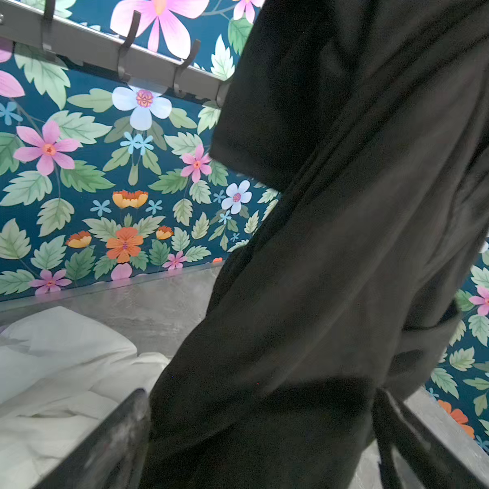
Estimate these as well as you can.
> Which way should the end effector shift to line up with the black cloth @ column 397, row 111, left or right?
right
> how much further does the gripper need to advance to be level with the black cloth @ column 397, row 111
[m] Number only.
0.024
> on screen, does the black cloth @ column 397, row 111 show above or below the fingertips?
above
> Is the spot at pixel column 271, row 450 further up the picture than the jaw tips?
no
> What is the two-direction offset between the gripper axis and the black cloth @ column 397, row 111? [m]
right: 0.039; up: 0.085
